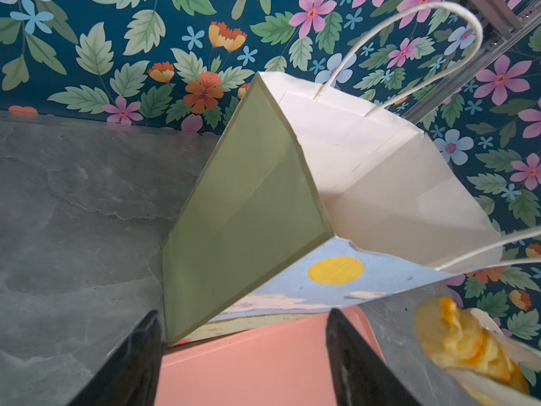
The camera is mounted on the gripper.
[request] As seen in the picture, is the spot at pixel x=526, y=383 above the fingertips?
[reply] no
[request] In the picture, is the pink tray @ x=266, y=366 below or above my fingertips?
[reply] below
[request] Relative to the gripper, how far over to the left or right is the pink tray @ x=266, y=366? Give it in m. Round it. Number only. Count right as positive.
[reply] 0.03
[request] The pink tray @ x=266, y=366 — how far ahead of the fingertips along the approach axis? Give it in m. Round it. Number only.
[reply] 0.13
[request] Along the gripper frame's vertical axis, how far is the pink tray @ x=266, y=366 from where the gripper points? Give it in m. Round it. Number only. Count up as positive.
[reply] -0.26
